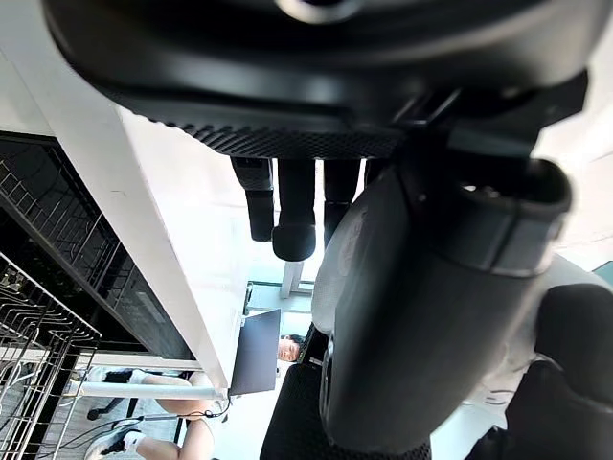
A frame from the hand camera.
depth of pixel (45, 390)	49.9 cm
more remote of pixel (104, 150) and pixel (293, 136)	pixel (104, 150)
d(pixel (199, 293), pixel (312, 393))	22.5 cm
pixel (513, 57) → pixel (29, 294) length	59.3 cm
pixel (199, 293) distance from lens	32.1 cm
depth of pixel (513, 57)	3.9 cm
